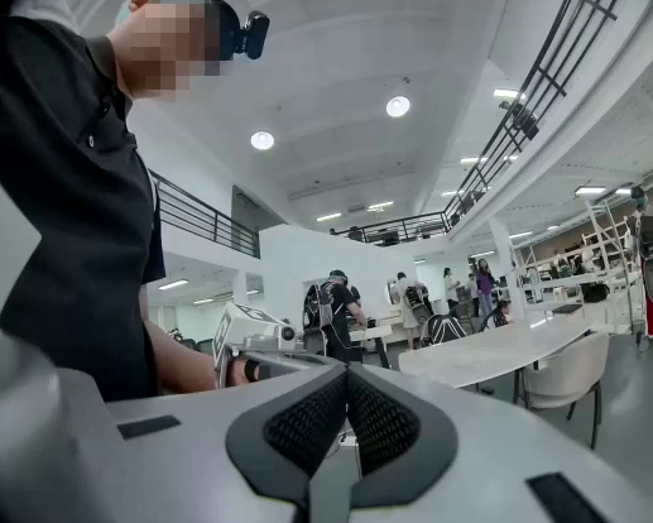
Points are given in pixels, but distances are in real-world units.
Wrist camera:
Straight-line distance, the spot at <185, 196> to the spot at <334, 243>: 351 cm.
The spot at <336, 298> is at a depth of 198 cm.
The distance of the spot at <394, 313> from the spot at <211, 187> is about 535 cm.
